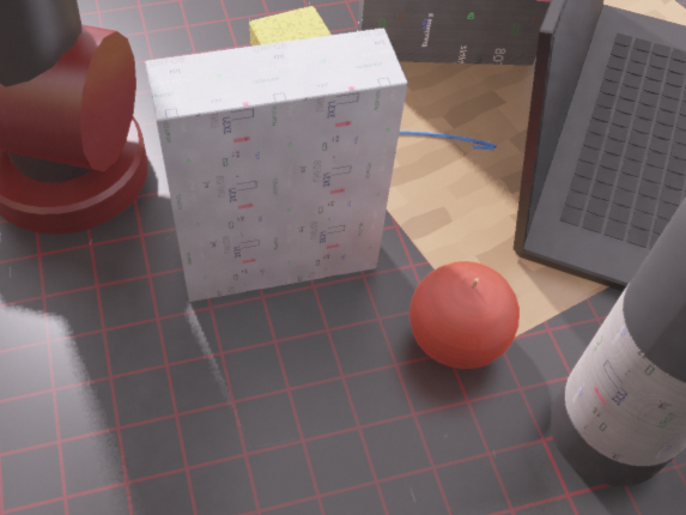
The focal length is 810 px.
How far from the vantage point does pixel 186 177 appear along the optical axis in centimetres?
52.7

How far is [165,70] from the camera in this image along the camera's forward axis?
0.505 meters

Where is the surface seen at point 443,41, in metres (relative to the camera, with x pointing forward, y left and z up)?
(0.804, -0.098, 0.210)

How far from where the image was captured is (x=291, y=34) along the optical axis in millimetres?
787

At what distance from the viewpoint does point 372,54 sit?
52.4 centimetres

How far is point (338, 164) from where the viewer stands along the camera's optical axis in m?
0.556

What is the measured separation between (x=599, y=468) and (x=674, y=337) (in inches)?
6.54

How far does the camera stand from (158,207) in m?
0.699

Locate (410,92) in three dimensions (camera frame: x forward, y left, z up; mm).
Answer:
(799, -65, 160)

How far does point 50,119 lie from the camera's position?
585 mm

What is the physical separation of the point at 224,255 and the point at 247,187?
0.251 ft

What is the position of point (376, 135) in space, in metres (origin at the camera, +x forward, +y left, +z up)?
(0.543, -0.022, 0.081)

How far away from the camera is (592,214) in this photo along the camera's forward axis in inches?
27.83

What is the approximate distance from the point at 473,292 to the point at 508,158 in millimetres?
222

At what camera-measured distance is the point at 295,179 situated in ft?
1.825

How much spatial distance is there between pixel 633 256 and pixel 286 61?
1.137 ft
